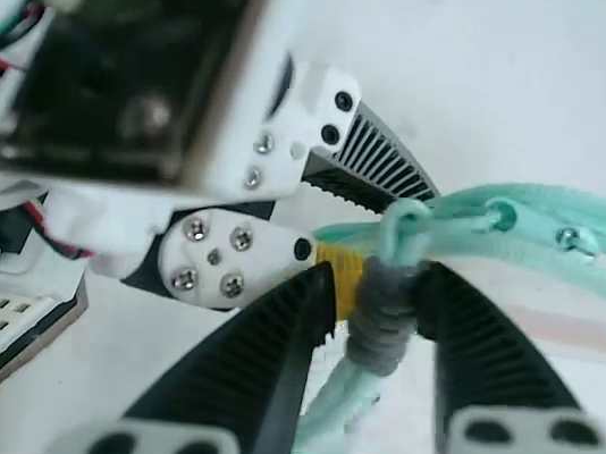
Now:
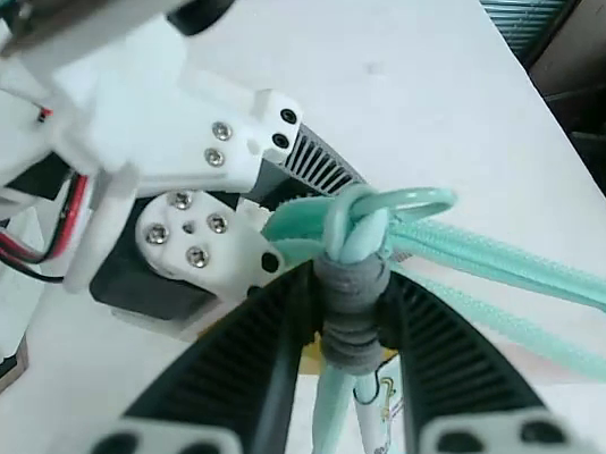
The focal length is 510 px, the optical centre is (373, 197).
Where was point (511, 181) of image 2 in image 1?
[590, 124]
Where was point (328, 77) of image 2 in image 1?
[392, 4]
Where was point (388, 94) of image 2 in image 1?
[458, 24]
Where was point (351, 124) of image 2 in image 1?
[415, 58]
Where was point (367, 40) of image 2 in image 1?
out of view
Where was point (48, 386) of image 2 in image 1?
[106, 329]
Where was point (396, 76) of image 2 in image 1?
[468, 2]
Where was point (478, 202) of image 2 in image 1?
[551, 149]
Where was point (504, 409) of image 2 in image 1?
on the gripper
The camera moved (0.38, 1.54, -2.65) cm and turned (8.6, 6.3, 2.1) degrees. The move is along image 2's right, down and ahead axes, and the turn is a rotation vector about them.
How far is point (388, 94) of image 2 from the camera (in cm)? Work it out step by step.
Same point in image 1: (458, 24)
Lens distortion: small
Corrected for the turn = (458, 24) rotated by (-8.6, -6.3, -2.1) degrees = (394, 105)
Disparity in y = 105 - 94 = 11 px
Pixels from centre = 105 - 197 = -92 px
Depth = (focal length * move down - pixels from centre * move ahead) / disparity = (510 * 1.54 - (-92) * (-2.65)) / 11 = (785.4 - 243.8) / 11 = 541.6 / 11 = 49.2 cm
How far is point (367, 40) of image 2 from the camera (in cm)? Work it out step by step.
Same point in image 1: out of view, so can't triangulate
Depth by eye ~ 51.1 cm
